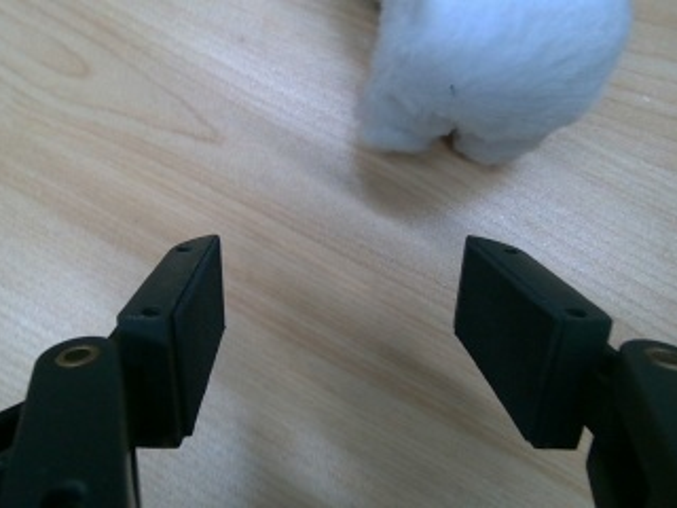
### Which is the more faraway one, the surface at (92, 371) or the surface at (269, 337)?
The surface at (269, 337).

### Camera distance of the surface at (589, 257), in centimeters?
13.0 cm.

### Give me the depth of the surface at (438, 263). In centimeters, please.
12.9 cm.

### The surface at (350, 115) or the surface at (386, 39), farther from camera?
The surface at (350, 115).

